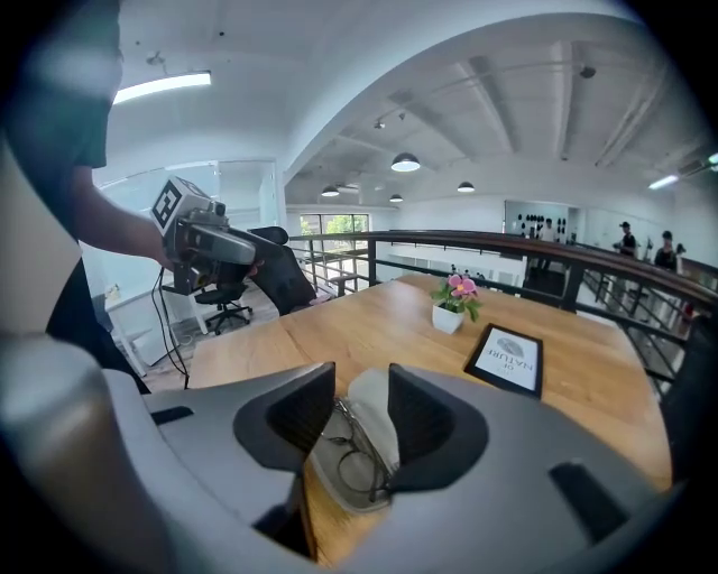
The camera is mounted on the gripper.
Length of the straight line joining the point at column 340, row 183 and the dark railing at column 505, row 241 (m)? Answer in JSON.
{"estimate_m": 5.87}
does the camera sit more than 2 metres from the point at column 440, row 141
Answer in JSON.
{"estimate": true}
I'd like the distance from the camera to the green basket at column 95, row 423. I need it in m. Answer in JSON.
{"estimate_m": null}
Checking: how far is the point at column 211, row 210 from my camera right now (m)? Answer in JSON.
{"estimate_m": 0.19}
